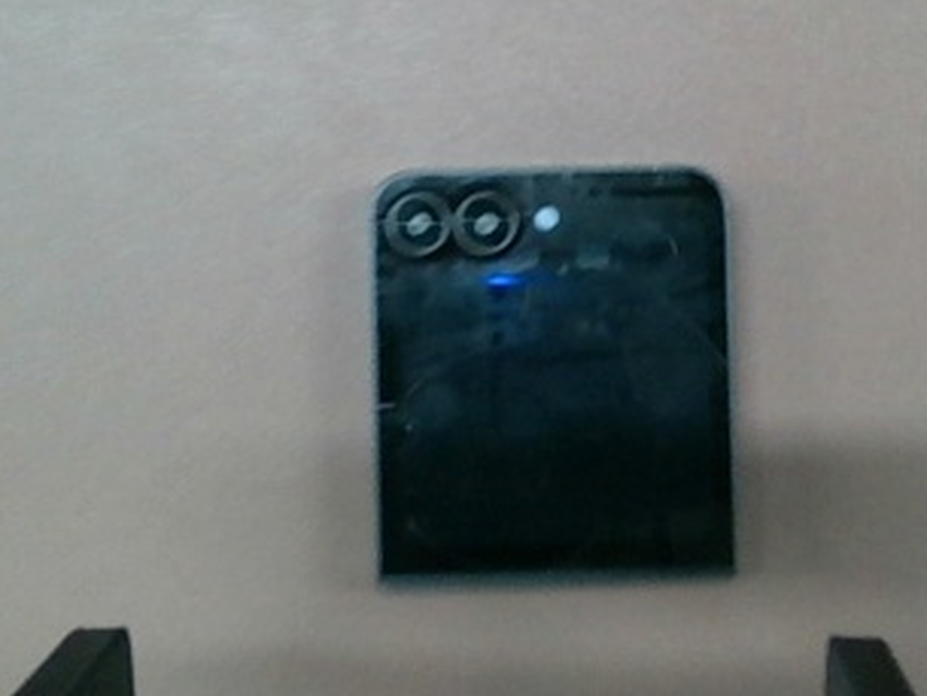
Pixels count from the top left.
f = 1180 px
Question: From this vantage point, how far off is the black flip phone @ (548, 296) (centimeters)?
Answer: The camera is 24.0cm from the black flip phone @ (548, 296).

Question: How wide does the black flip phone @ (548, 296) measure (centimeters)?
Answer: About 7.1cm.

